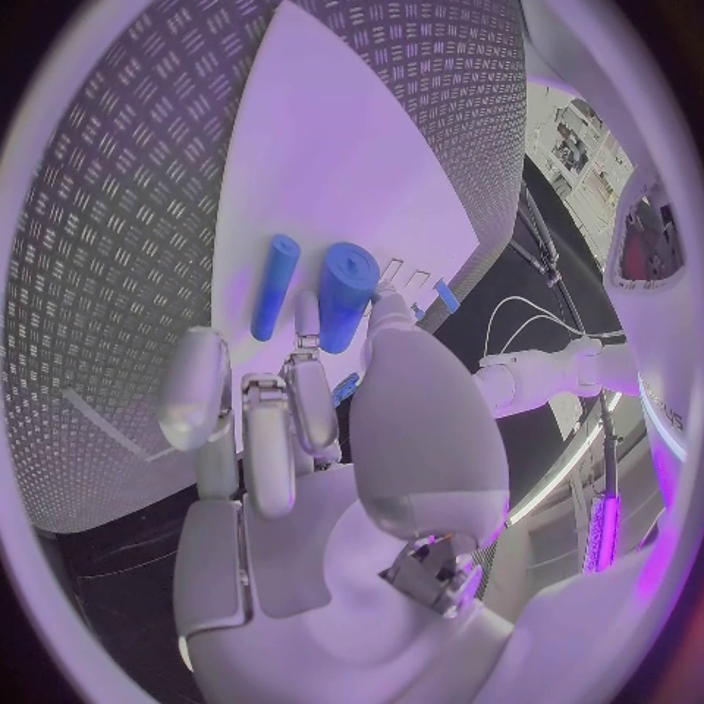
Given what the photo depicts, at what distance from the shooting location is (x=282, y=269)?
0.267 ft

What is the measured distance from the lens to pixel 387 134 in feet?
0.241

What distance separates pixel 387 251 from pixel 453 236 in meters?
0.120

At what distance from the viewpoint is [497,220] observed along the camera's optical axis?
0.877ft

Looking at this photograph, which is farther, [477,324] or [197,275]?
[477,324]

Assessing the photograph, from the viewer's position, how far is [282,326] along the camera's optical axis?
0.446ft

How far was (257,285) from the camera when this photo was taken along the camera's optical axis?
0.097 metres

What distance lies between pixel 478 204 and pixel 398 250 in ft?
0.476

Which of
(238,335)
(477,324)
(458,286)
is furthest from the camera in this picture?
(477,324)

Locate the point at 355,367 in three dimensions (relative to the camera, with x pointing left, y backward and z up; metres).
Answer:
(-0.018, -0.352, -0.023)

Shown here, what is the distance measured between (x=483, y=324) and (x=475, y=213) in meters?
0.611

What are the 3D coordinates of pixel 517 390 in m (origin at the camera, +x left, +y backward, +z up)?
(-0.364, -0.324, -0.068)

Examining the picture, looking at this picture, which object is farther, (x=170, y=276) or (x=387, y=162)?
(x=387, y=162)

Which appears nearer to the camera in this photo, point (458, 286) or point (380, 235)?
point (380, 235)

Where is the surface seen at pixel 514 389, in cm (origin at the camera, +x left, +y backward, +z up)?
(-35.8, -32.7, -6.5)

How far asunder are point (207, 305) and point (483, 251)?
48.0 centimetres

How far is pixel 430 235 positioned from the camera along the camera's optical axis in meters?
0.169

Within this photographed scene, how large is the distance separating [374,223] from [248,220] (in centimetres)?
7.9

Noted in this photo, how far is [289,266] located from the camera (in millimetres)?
82

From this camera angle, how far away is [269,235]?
81 millimetres

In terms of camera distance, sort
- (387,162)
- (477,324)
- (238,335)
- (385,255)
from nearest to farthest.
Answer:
(387,162) < (238,335) < (385,255) < (477,324)

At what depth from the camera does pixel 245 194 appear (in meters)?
0.061

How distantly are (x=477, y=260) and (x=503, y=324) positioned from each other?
0.438 metres
